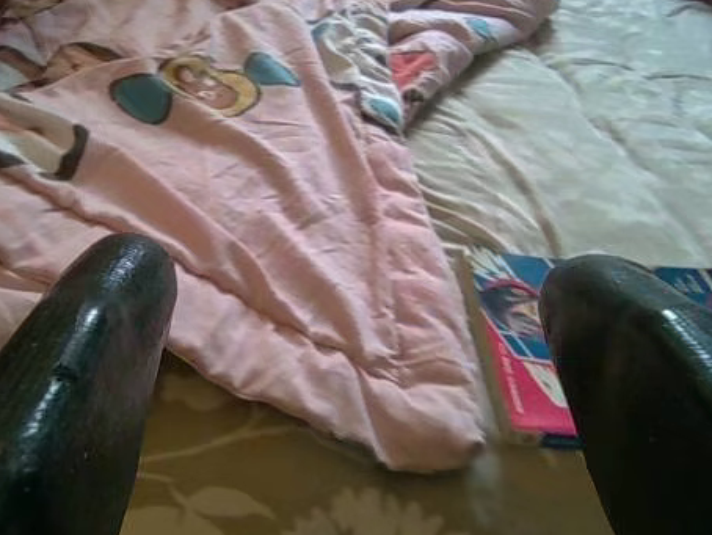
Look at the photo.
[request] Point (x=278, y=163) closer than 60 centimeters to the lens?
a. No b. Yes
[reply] b
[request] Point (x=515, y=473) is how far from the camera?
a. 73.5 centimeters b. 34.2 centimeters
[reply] b
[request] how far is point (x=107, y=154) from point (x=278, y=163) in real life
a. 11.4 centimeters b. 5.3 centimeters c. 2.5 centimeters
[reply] a
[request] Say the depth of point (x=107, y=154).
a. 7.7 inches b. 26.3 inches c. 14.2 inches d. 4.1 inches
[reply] c
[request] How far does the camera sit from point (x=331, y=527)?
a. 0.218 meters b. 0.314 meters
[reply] b
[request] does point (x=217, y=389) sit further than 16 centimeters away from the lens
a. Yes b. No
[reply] a
